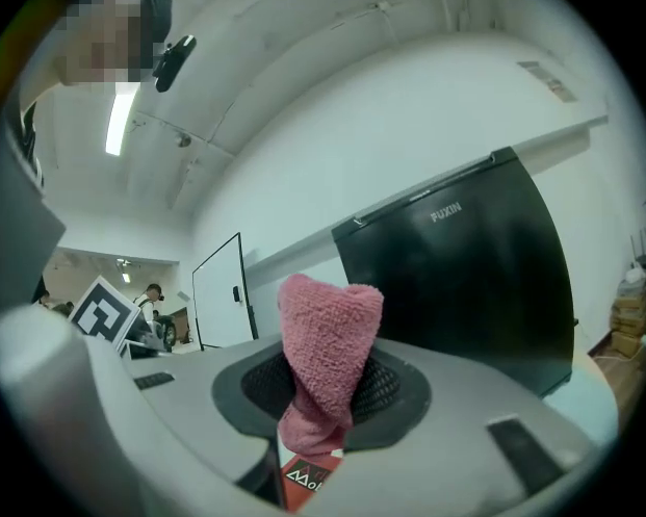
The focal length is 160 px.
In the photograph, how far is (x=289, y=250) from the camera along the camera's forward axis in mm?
1124

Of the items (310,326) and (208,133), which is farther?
(208,133)

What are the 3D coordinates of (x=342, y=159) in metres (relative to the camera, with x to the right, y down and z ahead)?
(0.128, -0.636, 0.899)

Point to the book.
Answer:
(307, 477)

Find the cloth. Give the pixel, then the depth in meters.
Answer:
(329, 333), 0.061 meters

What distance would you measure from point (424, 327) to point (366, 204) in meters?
0.717

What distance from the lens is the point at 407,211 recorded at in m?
0.238

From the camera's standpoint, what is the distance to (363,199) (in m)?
0.816

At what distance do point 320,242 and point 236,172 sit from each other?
1.493m

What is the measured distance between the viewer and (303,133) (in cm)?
110.9

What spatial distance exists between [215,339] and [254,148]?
6.825 ft

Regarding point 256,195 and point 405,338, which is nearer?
point 405,338

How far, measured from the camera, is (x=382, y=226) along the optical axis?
26.2cm

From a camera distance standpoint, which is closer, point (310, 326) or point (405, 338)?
point (310, 326)

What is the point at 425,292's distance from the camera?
0.221 metres

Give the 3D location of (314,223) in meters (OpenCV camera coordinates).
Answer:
(-0.052, -0.223, 0.965)

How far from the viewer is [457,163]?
1.874ft

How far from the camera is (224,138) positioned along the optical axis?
1.432 metres

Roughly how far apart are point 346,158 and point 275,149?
833mm
